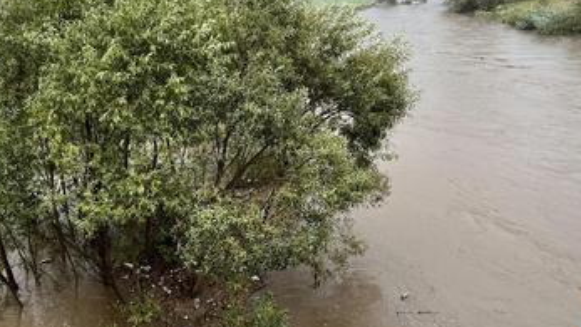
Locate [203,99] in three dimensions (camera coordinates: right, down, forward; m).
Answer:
(-1.42, -1.04, 8.60)

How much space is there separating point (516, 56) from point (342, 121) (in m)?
31.1

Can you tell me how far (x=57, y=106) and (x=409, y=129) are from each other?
17578mm

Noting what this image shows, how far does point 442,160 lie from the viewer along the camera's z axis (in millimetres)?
20038

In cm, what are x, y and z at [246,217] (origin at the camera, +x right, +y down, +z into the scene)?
(-70, 81, 839)

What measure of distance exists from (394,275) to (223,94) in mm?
6688

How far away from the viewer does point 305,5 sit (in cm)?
1186

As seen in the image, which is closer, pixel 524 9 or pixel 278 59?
pixel 278 59

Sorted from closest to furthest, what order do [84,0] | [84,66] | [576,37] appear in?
[84,66] → [84,0] → [576,37]

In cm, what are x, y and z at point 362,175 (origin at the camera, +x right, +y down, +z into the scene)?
(128, 19, 1012)

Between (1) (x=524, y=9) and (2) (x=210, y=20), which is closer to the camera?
(2) (x=210, y=20)

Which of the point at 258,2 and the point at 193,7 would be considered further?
the point at 258,2

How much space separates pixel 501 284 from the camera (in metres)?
13.1

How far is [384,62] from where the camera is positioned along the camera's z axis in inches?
489

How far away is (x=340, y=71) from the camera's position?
12137 mm

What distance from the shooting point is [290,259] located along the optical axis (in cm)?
937

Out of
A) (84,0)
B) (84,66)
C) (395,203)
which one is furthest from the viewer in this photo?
(395,203)

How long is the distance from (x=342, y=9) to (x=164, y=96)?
598 centimetres

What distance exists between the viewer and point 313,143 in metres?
9.77

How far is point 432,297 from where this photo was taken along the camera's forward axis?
12.5 m

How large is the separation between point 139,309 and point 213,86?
4287 mm

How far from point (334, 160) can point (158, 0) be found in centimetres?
410

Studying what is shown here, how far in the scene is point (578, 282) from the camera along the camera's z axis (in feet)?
43.4
